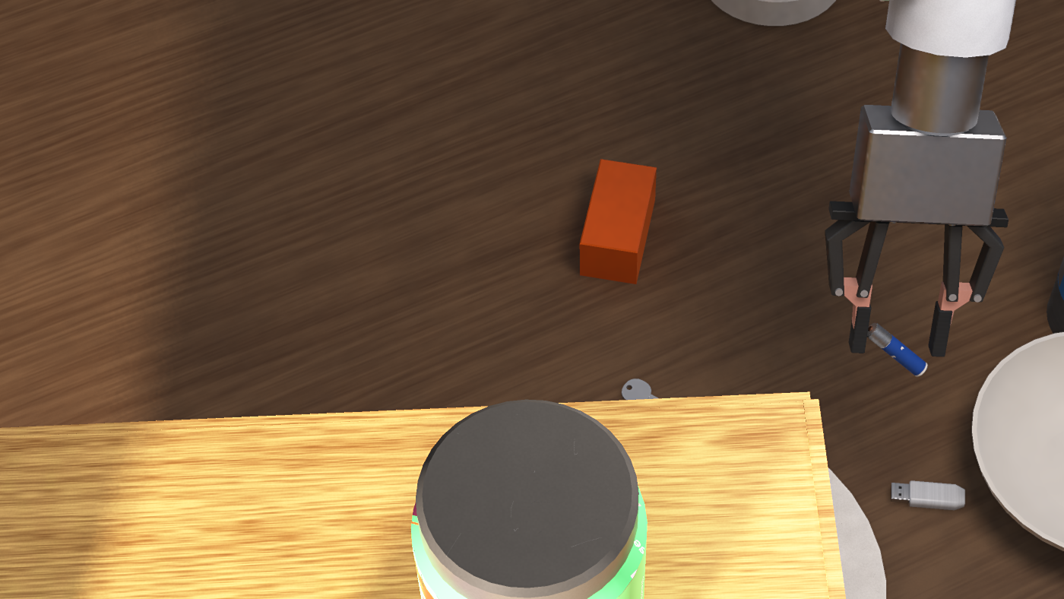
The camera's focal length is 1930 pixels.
Work out how far the USB stick at pixel (x=929, y=495) is from the camera's viewpoint. Answer in m. Tell me briefly.
=> Maybe 1.3 metres.
Need to know if point (x=441, y=428) is further from the camera than the battery at pixel (x=896, y=350). (Y/N)
=> N
Distance of the block at pixel (x=618, y=221) relative to point (x=1017, y=451) (m)? Tell me briefly.
=> 0.3 metres or so.
Give me the depth of the block at pixel (x=618, y=221). Answer in m. Tell me briefly.
=> Approximately 1.4 metres.
I wonder if point (x=1017, y=451) is further away from the camera than point (x=989, y=70). (Y/N)
=> N
how far away is point (x=1047, y=454) from the battery at pixel (x=896, y=350)
Answer in m. Tell me briefly.
=> Around 0.2 metres.
If you stretched a string from point (x=441, y=428) straight to the USB stick at pixel (x=929, y=495), how long would it be (m)? Tell me briefly.
=> Around 0.6 metres, point to point.
